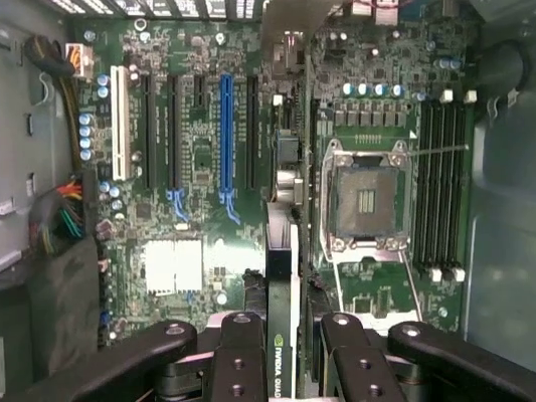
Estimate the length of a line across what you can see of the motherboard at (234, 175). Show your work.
Physical size ≈ 30.4 cm
Endpoints: (100, 181), (468, 166)
Size in the image = √((468 - 100)² + (181 - 166)²) = 368 px
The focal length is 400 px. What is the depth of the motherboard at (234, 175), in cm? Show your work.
Distance from the camera = focal length × physical size / size in the image = 400 × 30.4 / 368 = 33.0 cm
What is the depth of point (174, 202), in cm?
31.8
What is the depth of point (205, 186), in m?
0.320
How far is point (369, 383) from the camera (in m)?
0.076
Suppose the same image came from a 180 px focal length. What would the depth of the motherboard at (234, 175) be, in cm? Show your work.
Distance from the camera = focal length × physical size / size in the image = 180 × 30.4 / 368 = 14.9 cm
